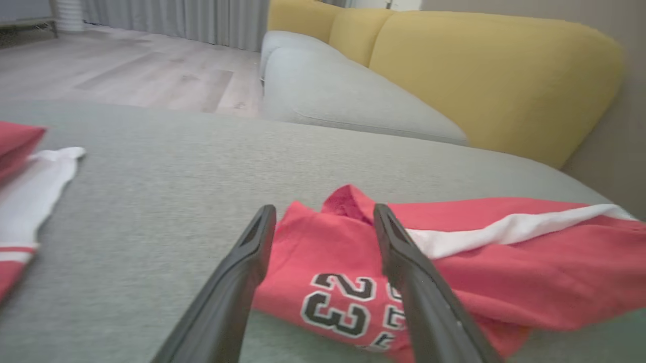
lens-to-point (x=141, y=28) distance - 279.4 cm
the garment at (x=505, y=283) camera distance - 14.2 cm
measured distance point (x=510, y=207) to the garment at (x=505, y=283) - 10.8 cm
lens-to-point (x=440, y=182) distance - 29.7 cm
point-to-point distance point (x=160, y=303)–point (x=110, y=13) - 402.4 cm
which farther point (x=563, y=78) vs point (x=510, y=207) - Point (x=563, y=78)
